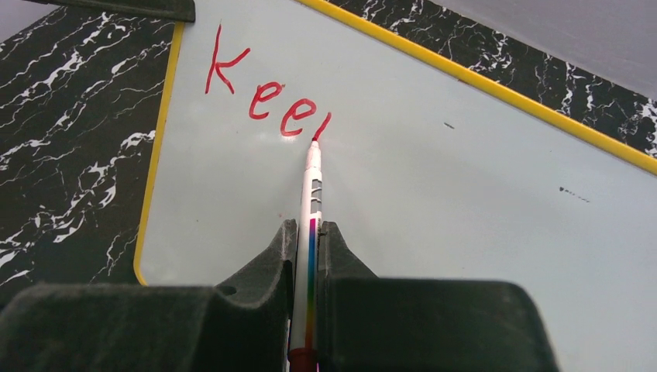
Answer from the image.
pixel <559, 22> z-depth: 53 centimeters
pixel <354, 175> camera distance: 20 centimeters
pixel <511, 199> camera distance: 17 centimeters
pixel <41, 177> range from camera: 37 centimeters
